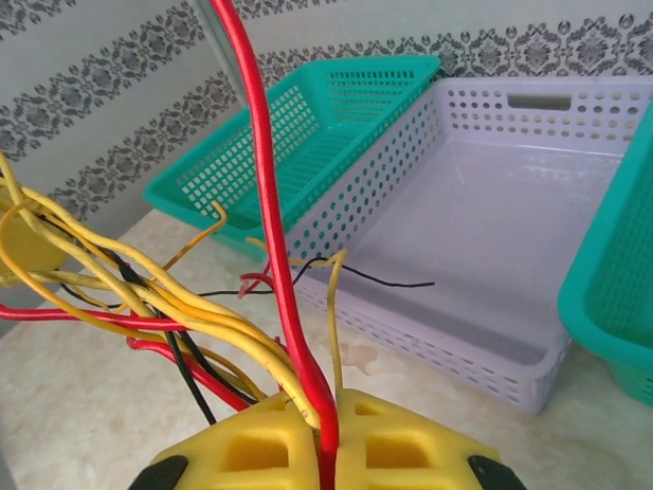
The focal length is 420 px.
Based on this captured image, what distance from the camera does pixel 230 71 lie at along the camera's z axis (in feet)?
2.798

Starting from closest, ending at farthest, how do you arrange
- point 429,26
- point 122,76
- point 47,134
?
point 429,26 < point 47,134 < point 122,76

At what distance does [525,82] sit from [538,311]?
10.30 inches

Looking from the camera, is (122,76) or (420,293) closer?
(420,293)

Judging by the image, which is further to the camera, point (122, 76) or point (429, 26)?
point (122, 76)

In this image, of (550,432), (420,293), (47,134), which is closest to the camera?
(550,432)

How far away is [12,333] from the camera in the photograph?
607 millimetres

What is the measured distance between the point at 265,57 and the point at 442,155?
458 millimetres

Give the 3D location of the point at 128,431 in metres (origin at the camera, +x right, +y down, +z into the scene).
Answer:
(-0.195, 0.184, 0.404)

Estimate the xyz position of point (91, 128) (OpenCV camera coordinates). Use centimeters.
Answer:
(-39.4, -19.5, 69.8)

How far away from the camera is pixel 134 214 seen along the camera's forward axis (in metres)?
0.785

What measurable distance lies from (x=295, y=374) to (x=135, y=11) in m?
0.822

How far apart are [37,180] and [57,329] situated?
24.9 centimetres

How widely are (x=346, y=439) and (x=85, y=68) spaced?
2.578 ft

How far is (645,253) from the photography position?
0.305 meters

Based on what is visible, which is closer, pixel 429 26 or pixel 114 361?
pixel 114 361

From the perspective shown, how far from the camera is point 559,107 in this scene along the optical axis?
445 millimetres

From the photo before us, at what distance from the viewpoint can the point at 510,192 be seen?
17.83 inches

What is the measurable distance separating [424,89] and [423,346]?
0.339 meters

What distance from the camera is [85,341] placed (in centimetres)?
53.3

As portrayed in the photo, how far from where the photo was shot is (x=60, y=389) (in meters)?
0.482

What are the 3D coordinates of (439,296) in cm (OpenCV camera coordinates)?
(10.6, 4.9, 38.9)

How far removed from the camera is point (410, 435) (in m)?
0.070
